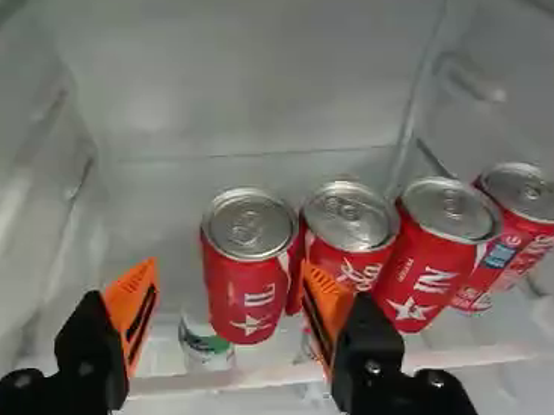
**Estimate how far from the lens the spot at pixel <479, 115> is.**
0.354 meters

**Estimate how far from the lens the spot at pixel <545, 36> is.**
0.288 meters

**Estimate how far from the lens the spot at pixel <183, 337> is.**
0.312 meters

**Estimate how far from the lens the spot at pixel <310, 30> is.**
0.351 meters

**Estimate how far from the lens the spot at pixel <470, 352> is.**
0.272 meters

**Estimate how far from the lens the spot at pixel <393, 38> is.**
0.373 meters

